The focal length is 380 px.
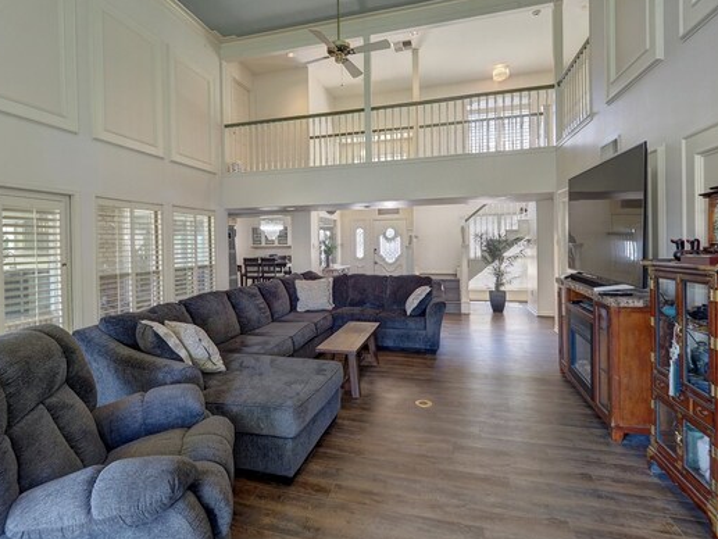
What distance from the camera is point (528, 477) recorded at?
8.03 feet

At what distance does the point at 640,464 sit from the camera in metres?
2.61

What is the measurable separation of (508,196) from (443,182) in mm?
992

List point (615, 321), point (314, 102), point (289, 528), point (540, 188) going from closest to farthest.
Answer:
point (289, 528) < point (615, 321) < point (540, 188) < point (314, 102)

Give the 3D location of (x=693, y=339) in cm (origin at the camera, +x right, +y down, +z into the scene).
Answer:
(180, 37, 220)

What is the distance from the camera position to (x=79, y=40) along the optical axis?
3.86 meters

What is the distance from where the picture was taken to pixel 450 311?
8.21 m

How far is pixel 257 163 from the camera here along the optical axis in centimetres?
668

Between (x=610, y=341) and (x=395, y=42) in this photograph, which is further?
(x=395, y=42)

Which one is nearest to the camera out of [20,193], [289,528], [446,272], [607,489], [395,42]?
[289,528]

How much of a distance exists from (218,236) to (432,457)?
17.2 feet

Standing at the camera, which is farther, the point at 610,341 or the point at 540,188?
the point at 540,188

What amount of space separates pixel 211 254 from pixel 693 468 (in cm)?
616

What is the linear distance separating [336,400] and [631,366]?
211cm

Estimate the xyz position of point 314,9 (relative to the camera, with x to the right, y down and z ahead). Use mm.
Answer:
(-694, -3974, 5664)

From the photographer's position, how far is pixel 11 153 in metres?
3.24

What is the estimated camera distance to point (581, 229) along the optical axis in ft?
13.1

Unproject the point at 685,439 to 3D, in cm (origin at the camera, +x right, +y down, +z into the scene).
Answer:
(176, 92, 222)

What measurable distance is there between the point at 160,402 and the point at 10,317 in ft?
8.07

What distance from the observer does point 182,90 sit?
5.55m

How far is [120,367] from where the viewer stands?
2477mm

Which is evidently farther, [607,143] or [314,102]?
[314,102]

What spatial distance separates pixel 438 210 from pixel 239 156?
19.0ft
